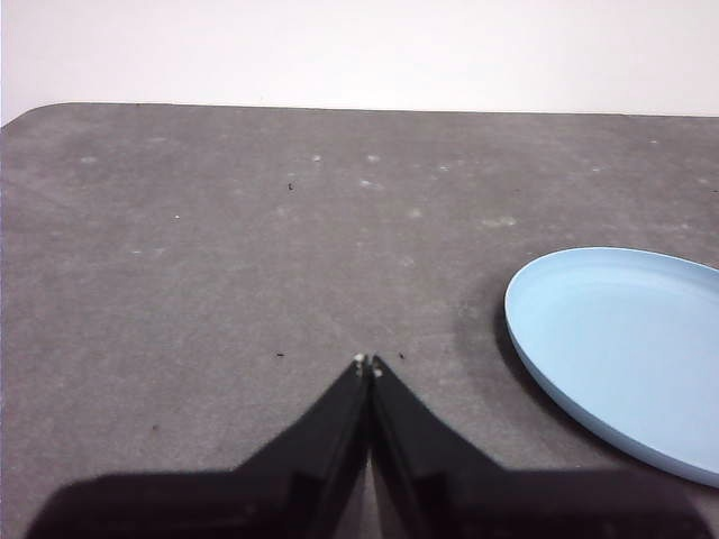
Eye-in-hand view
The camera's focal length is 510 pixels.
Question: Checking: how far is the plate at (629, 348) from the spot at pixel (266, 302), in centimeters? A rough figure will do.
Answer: 23 cm.

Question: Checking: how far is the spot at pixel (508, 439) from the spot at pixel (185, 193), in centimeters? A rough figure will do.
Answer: 35 cm.

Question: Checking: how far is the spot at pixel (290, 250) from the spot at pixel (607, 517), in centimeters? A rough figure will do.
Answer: 36 cm.

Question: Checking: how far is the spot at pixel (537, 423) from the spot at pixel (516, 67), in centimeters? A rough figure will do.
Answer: 59 cm.

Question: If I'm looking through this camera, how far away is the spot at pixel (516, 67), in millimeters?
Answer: 721 mm.

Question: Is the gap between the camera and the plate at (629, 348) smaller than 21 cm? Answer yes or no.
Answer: No.

